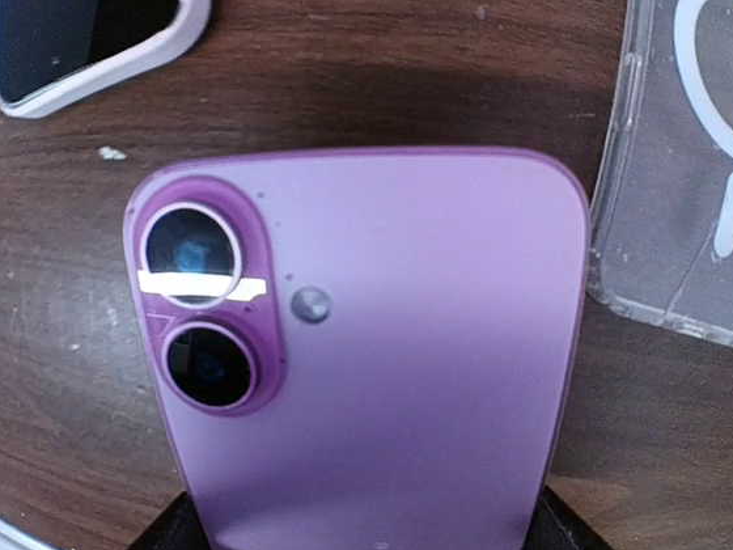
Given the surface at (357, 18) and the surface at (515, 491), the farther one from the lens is the surface at (357, 18).
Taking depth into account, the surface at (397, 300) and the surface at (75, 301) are 11.1cm apart.
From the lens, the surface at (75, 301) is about 11.8cm away.
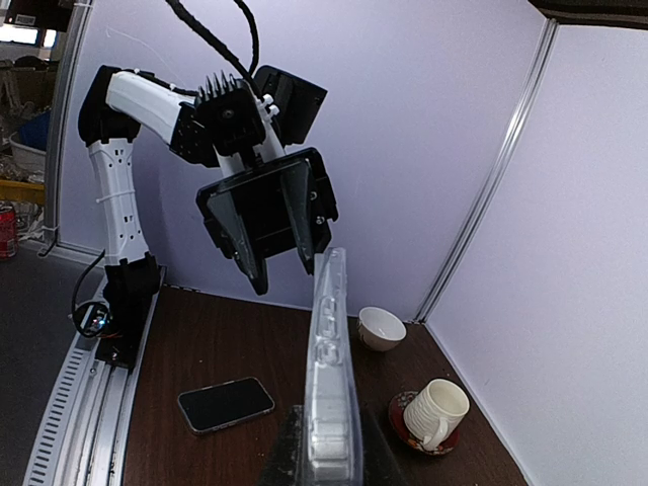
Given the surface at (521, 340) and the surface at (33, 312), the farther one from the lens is the surface at (521, 340).
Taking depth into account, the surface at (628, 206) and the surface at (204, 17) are 87.5cm apart.
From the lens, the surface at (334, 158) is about 71.7cm away.
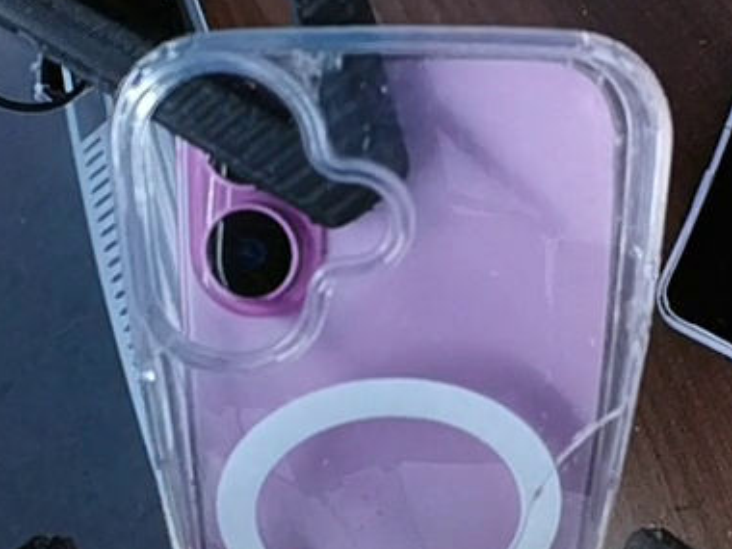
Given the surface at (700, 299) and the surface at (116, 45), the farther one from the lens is the surface at (700, 299).
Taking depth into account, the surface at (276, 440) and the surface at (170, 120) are 5.1cm apart.
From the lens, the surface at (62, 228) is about 40.9cm away.
